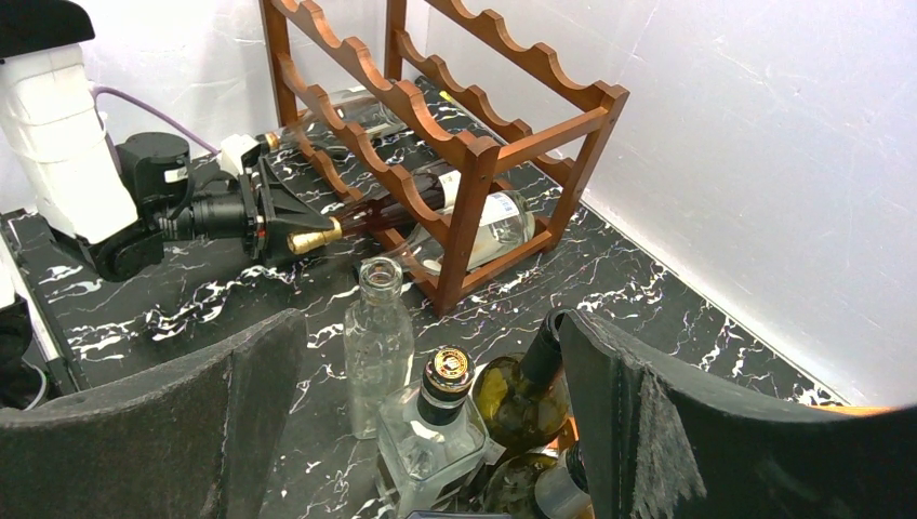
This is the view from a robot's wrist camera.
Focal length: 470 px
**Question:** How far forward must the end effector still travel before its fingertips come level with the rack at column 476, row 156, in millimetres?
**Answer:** 250

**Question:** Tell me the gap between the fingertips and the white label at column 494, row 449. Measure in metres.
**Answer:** 0.235

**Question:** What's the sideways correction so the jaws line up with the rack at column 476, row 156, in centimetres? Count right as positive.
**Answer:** 2.6

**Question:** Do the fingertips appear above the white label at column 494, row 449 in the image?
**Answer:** yes

